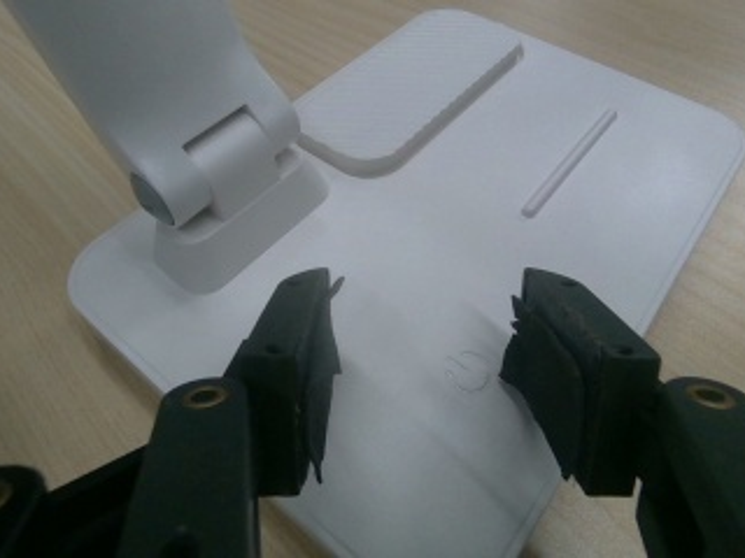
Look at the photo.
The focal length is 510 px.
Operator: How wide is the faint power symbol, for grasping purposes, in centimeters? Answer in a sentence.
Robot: The physical width of the faint power symbol comes out to 1.1 cm.
